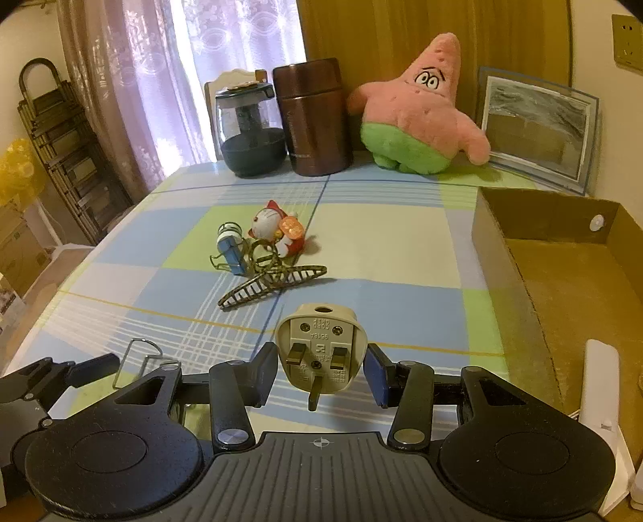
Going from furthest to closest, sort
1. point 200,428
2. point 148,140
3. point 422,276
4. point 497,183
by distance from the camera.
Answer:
point 148,140, point 497,183, point 422,276, point 200,428

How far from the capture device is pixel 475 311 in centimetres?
23.6

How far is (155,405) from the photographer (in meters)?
0.06

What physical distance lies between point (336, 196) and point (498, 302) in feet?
0.90

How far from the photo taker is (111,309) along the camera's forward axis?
305 millimetres

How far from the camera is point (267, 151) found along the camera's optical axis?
1.590 feet

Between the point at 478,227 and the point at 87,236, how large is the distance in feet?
7.10

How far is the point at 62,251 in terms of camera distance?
3.607ft

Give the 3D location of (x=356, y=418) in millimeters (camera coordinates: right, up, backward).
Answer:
(25, -96, -189)

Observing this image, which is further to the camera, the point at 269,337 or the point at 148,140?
the point at 148,140

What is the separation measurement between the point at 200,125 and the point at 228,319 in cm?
145.9

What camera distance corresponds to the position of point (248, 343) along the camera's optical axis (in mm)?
253

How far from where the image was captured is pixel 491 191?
26.0 centimetres

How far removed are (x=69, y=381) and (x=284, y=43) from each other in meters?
1.46

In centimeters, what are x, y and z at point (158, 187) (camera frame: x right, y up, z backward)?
(-34.9, 19.5, -56.8)

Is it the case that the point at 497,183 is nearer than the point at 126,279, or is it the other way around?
the point at 126,279

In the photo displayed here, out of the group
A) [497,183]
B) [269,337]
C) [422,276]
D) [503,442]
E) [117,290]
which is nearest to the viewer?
[503,442]

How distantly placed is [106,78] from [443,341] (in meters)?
2.12

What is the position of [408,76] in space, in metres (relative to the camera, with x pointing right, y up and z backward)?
(0.137, 0.310, -0.374)

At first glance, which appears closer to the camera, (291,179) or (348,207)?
(348,207)

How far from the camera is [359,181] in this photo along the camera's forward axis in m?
0.44

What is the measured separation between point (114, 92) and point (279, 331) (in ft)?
6.61

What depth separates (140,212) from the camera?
0.49 m
